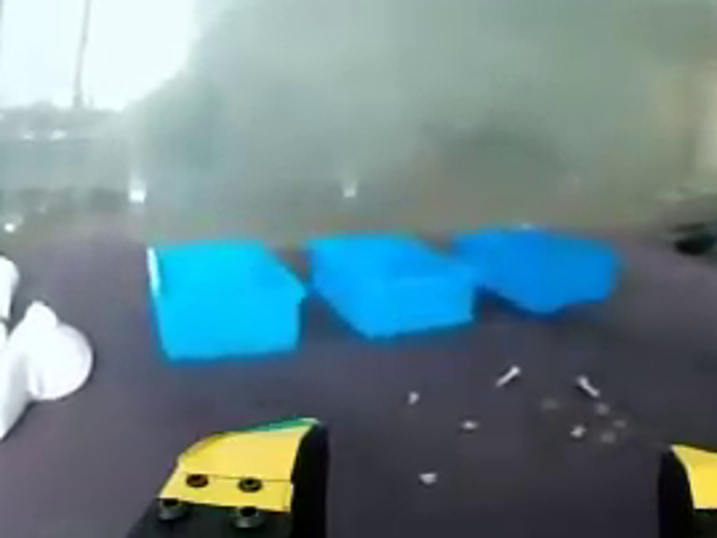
Question: How far is the surface at (438, 51) located from the small scattered hardware @ (510, 376) in inches?
Answer: The 3D distance between the surface at (438, 51) and the small scattered hardware @ (510, 376) comes to 22.7 inches.

Question: How far is the surface at (438, 150) located from the surface at (523, 408) in inches?
Answer: The 3D distance between the surface at (438, 150) and the surface at (523, 408) comes to 22.4 inches.

Question: How far is the surface at (321, 118) located from the surface at (35, 30) in inches?
Answer: The 3D distance between the surface at (321, 118) and the surface at (35, 30) comes to 16.7 inches.

